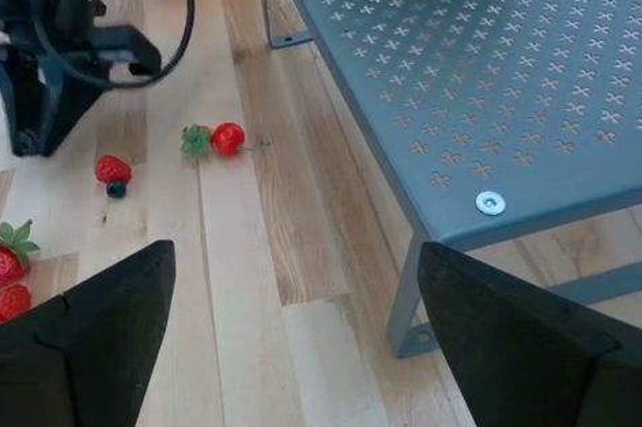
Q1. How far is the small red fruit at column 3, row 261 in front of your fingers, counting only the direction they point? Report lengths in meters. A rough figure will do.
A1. 0.16 m from the fingertips.

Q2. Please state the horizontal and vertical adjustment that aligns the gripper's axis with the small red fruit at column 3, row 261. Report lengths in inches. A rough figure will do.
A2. It's 7 in to the left and 4 in down.

